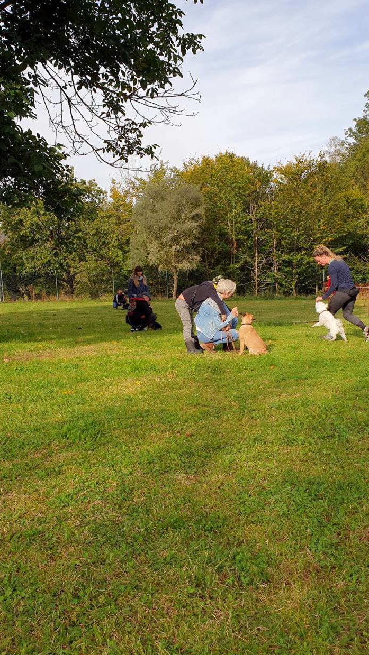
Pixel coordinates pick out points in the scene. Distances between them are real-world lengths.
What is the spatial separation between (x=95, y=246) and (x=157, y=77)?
28902 mm

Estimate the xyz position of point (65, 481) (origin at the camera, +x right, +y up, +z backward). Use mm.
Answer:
(-887, -1153, -3122)

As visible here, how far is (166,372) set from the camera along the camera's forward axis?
661cm

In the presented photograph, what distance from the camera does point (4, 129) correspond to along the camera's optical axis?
7.25 meters

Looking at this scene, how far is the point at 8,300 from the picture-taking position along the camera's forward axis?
33.0 m

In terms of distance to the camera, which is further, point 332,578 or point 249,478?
point 249,478

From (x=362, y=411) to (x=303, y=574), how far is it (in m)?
2.87

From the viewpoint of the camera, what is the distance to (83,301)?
31.7 m

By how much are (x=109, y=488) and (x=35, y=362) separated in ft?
16.3

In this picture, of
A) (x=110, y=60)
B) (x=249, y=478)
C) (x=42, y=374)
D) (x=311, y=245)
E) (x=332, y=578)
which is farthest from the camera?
(x=311, y=245)

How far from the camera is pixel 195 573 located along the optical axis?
2123 millimetres

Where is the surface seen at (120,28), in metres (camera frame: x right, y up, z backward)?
(-1.34, 6.32, -9.02)

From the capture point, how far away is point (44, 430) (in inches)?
164

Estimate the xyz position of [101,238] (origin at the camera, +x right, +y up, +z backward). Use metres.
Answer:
(-7.51, 8.02, -38.15)

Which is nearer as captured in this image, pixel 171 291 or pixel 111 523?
pixel 111 523

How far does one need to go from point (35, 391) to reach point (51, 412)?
97cm

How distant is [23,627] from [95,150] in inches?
402

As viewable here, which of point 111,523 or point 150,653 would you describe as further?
point 111,523

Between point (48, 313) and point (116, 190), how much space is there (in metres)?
29.5

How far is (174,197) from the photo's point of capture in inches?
1299

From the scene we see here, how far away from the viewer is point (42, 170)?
303 inches

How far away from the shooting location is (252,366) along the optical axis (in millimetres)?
7017

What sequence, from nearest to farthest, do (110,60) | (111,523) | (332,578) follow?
(332,578) < (111,523) < (110,60)
